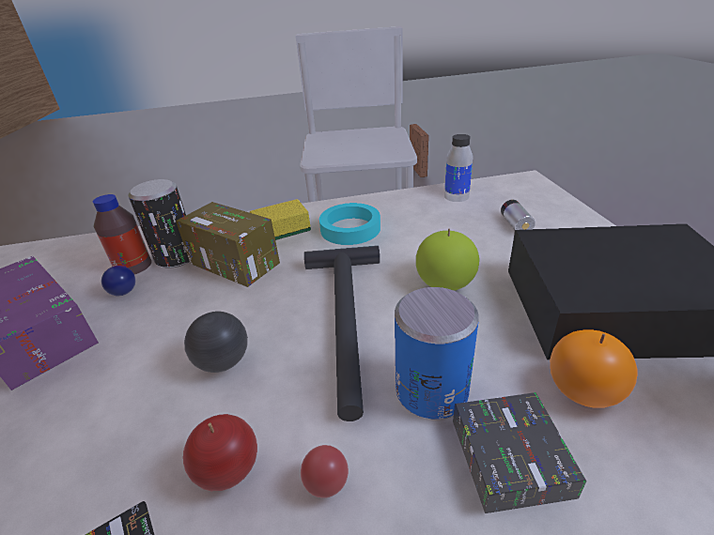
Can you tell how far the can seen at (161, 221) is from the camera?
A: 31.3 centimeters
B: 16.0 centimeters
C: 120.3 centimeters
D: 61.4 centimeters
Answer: D
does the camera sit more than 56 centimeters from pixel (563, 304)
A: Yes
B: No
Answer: B
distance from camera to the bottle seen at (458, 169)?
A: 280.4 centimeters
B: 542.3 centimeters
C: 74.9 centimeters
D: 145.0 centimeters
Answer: C
